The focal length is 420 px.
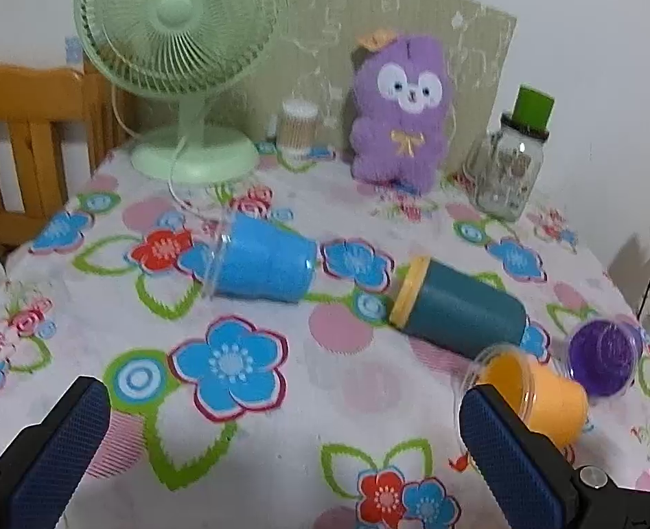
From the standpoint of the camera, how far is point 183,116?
19.53 inches

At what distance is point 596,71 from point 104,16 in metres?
0.743

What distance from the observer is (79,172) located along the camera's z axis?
629 millimetres

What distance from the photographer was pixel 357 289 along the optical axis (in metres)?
0.385

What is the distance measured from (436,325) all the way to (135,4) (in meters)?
0.396

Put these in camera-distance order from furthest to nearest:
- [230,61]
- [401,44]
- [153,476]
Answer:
[401,44], [230,61], [153,476]

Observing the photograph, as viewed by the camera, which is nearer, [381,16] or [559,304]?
[559,304]

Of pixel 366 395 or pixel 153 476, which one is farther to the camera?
pixel 366 395

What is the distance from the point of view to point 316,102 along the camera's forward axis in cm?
60.6

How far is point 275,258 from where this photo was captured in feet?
1.047

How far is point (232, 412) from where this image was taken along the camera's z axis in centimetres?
26.1

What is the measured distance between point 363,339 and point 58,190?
59.9cm

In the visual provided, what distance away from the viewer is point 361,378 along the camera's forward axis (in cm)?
30.4

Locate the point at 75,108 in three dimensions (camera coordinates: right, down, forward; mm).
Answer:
(-378, -241, 533)

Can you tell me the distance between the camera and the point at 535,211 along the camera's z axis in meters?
0.626

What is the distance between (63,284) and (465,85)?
23.83 inches

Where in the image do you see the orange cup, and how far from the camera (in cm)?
[541,402], 23.2 cm

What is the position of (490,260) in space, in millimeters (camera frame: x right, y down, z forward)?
(196, -4, 472)
